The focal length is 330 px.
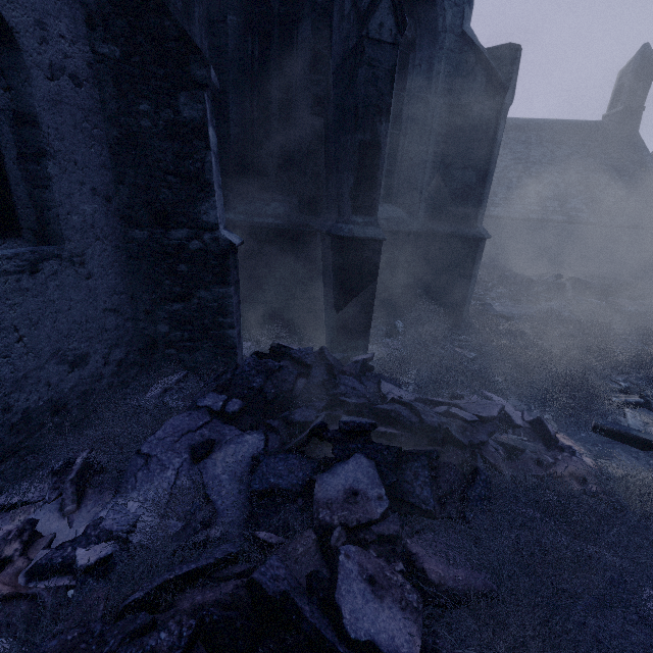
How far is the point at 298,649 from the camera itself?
1610mm

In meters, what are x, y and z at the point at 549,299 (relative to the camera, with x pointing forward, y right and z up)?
(11.56, 7.90, 0.96)

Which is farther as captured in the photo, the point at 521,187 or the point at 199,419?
the point at 521,187

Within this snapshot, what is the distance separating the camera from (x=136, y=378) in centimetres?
446

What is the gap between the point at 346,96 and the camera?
450 centimetres

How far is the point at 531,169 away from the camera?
64.3 feet

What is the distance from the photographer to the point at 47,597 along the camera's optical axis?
208cm

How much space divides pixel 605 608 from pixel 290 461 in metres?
2.51

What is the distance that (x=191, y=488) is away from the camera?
2723 millimetres

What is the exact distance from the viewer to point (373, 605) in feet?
6.07

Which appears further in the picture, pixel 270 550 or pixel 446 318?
pixel 446 318

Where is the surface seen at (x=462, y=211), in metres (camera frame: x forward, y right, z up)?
(6.71, 2.80, 2.36)

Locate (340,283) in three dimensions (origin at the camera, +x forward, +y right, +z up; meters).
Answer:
(4.87, 0.21, 0.65)

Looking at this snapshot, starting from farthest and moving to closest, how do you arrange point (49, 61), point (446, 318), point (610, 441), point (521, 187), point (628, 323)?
point (521, 187)
point (628, 323)
point (446, 318)
point (610, 441)
point (49, 61)

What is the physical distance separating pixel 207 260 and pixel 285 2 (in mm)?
4565

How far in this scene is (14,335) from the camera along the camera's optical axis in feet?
9.30

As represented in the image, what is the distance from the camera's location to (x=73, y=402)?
11.5 feet

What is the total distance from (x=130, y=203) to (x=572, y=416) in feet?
21.0

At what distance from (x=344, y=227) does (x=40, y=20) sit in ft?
11.4

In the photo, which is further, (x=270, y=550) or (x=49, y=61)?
(x=49, y=61)

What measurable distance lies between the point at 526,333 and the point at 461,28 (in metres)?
6.24

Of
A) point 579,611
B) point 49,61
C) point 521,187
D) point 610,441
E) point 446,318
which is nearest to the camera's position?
point 579,611

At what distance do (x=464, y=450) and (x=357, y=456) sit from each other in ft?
3.91
